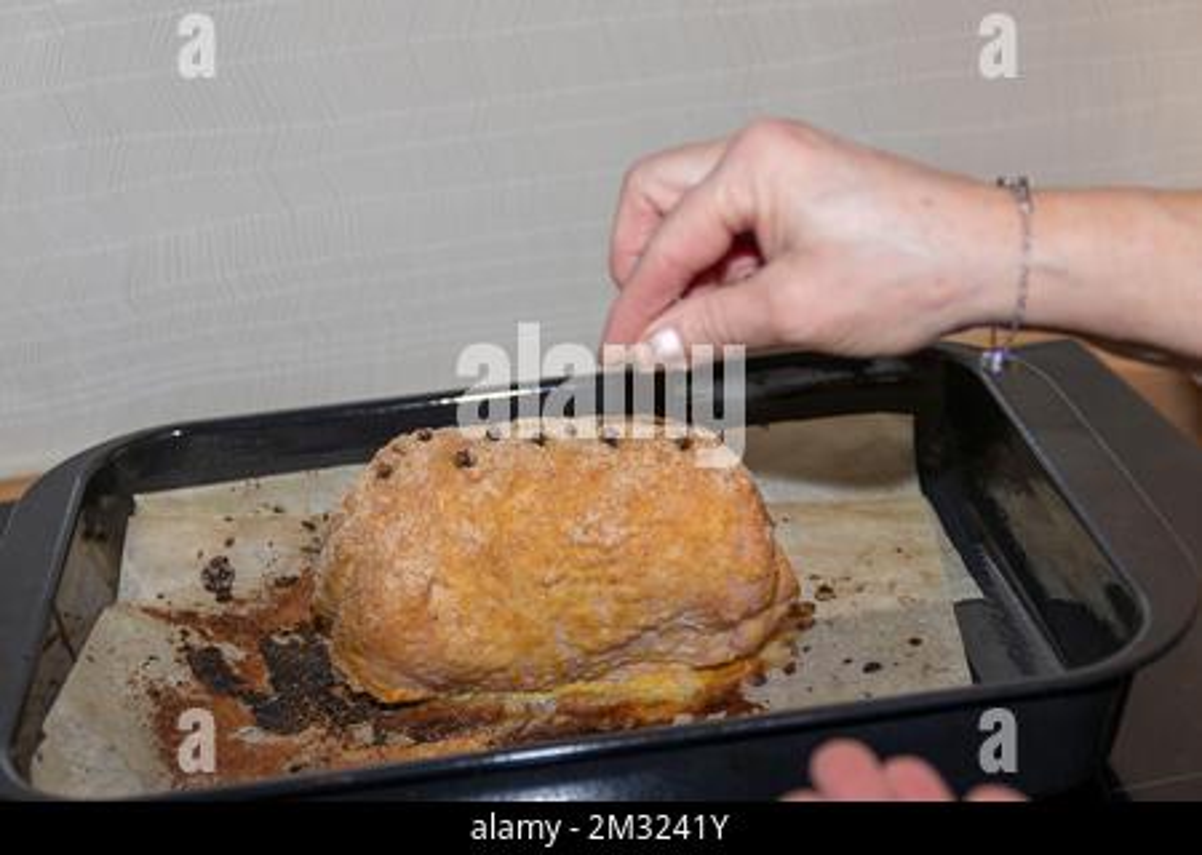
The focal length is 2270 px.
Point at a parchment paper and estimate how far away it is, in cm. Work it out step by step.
Location: (273, 535)
Endpoints: (89, 639), (946, 543)
Span in pixels = √((946 - 89)² + (639 - 543)²) = 862 px
Real span ≈ 30.9 cm
Distance from the camera = focal length × real span / span in pixels = 2270 × 30.9 / 862 = 81.4 cm
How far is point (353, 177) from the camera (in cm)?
98.8
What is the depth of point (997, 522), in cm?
81.4
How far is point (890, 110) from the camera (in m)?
1.021
